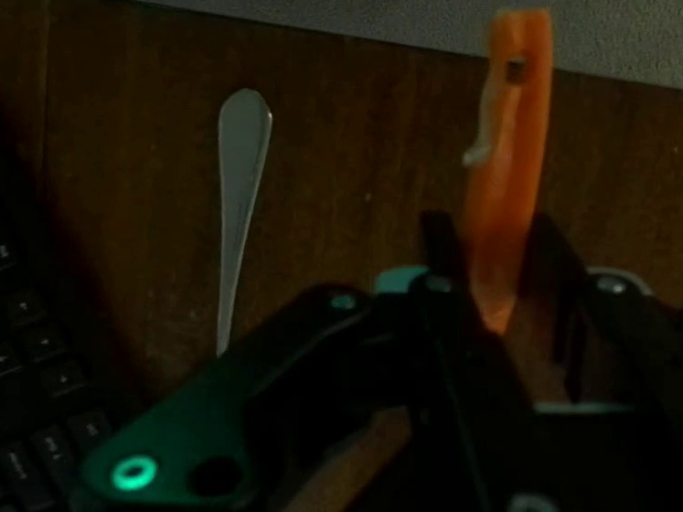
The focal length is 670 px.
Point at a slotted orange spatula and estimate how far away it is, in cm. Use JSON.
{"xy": [515, 164], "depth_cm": 15.4}
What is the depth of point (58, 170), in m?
0.308
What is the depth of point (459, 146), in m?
0.304
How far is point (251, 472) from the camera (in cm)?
8.5
